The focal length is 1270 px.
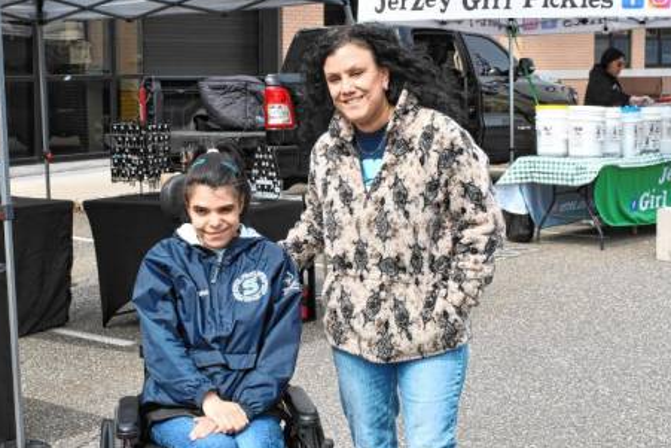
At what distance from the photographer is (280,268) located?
3.90 meters

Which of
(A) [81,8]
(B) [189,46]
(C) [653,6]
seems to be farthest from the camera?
(B) [189,46]

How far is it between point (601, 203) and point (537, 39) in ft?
62.5

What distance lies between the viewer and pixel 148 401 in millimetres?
3812

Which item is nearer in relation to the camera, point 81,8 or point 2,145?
point 2,145

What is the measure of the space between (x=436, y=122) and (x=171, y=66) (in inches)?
639

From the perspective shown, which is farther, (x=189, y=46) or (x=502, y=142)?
(x=189, y=46)

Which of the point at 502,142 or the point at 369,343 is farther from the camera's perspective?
the point at 502,142

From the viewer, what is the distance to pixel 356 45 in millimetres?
3727

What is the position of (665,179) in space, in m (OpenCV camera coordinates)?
(3.28, -0.44, 12.58)

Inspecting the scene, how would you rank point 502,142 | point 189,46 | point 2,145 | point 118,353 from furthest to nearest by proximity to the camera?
point 189,46, point 502,142, point 118,353, point 2,145

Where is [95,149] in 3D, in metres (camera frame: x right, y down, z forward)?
(-3.46, -1.08, 18.30)

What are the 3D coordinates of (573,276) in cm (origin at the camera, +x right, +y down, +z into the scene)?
(195, 43, 1041)

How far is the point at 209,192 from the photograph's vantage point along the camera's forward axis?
12.6 ft

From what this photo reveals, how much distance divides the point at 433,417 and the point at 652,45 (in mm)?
31168

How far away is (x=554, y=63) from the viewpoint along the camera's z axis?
30477mm

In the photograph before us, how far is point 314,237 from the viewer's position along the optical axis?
399 centimetres

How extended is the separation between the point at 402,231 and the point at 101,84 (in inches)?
596

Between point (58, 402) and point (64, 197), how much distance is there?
8.24 m

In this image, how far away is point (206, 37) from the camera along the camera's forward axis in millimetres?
20188

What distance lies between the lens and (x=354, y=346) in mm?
3740

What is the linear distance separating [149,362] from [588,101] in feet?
35.0

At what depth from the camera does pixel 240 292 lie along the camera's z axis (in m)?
3.84
